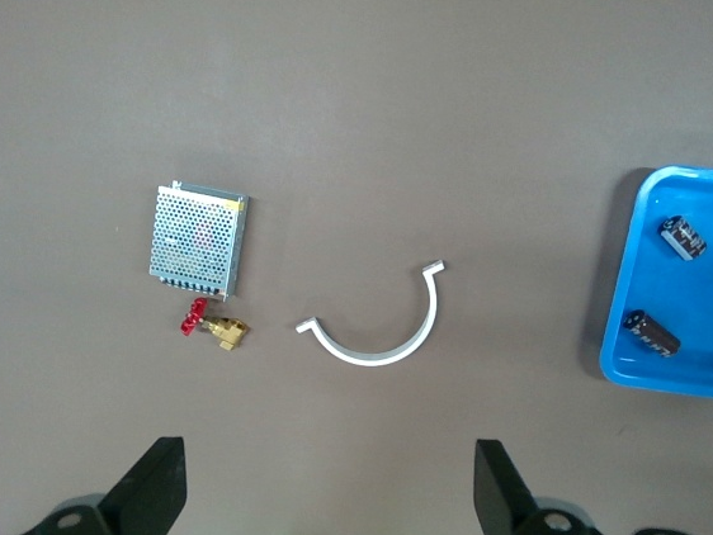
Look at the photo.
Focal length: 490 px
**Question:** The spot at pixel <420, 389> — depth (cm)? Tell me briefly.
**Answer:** Estimated at 64.0 cm.

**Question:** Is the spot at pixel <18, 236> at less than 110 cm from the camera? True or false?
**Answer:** true

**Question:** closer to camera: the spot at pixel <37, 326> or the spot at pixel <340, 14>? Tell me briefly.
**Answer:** Looks like the spot at pixel <340, 14>.

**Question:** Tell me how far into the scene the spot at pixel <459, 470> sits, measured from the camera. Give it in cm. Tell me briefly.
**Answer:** 65.5 cm, roughly.

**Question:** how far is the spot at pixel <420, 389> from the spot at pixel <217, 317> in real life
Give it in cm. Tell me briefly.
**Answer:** Around 28.1 cm, point to point.

